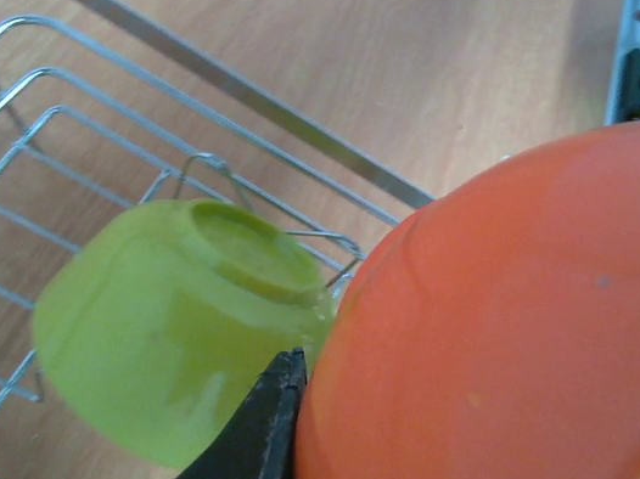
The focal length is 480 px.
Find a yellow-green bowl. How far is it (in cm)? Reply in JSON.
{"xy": [158, 325], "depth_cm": 13.7}
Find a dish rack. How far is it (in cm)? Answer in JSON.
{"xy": [178, 165], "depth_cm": 27.6}
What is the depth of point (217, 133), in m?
0.29
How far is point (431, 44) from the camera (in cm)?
37.9
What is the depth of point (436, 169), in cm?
34.2
